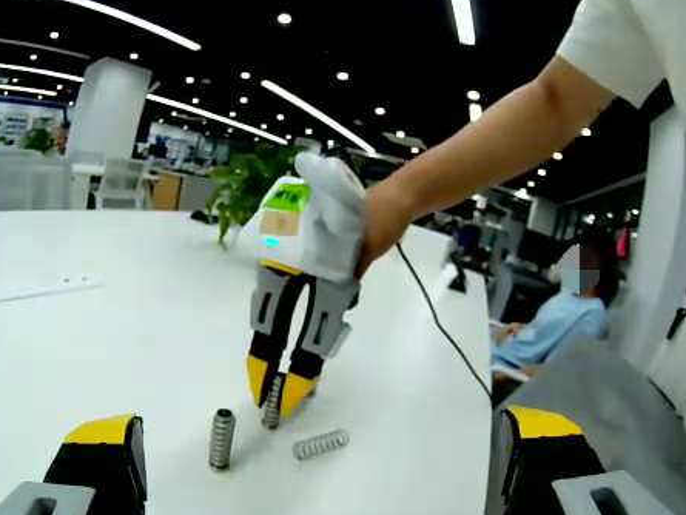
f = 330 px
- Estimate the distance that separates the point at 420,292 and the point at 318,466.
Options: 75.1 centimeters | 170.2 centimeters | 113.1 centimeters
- 75.1 centimeters
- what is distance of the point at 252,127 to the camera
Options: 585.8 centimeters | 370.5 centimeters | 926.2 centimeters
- 585.8 centimeters
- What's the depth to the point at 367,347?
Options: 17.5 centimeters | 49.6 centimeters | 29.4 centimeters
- 49.6 centimeters
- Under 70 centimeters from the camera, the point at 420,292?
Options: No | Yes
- No
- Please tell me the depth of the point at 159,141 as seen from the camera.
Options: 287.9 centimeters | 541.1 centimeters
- 541.1 centimeters
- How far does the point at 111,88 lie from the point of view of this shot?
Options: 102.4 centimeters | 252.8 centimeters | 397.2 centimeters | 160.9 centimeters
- 397.2 centimeters
